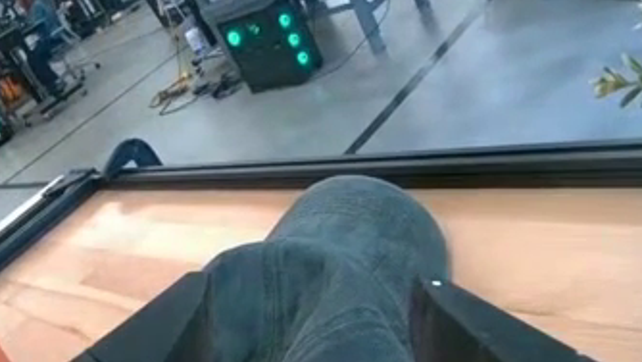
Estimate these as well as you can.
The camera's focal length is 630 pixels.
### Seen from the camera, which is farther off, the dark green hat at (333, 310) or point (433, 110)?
point (433, 110)

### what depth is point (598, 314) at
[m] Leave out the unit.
0.30

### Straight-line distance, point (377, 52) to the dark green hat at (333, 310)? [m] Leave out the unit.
3.32

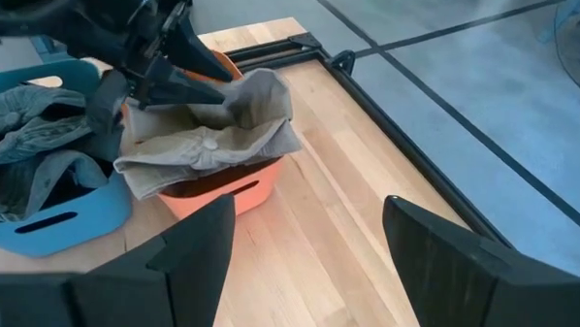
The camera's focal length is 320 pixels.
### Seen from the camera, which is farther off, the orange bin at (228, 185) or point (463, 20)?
point (463, 20)

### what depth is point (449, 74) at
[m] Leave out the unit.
2.22

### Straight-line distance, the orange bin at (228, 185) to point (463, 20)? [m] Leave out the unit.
3.06

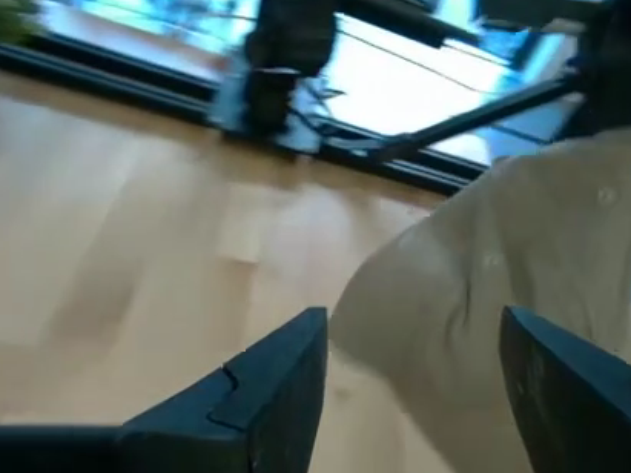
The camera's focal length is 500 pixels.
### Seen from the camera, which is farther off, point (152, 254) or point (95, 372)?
point (152, 254)

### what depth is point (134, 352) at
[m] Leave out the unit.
0.40

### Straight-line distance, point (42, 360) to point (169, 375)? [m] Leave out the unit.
0.09

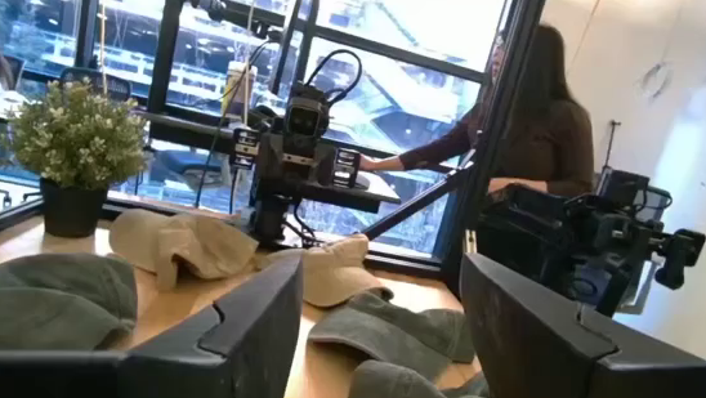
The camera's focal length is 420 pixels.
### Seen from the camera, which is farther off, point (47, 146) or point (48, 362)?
point (47, 146)

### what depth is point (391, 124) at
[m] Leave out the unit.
2.71

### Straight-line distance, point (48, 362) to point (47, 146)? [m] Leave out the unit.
0.63

